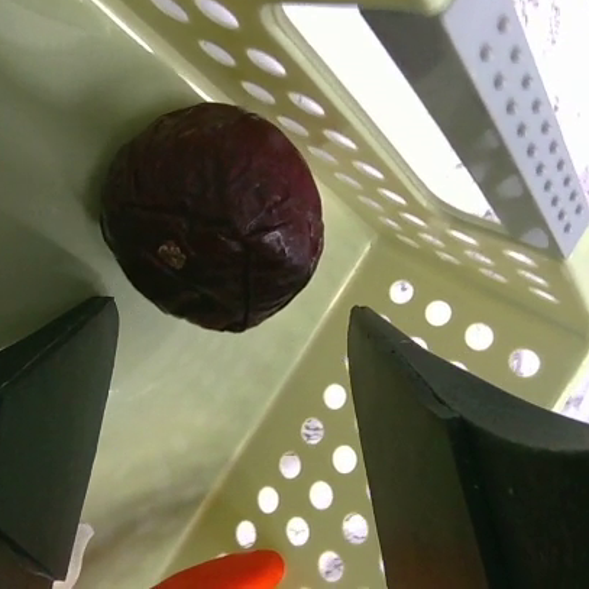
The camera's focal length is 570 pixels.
Operator: Determine the left-right offset of the carrot from the fingertips.
Robot: right: 0.8 centimeters
